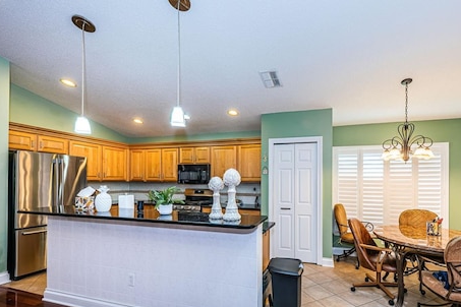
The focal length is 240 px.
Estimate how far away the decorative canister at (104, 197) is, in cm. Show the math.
Edges: (103, 185), (103, 212)
Real size ≈ 29.5 cm
Apparent size = 212 - 185 = 27 px
Depth = focal length × real size / apparent size = 240 × 29.5 / 27 = 262.2 cm
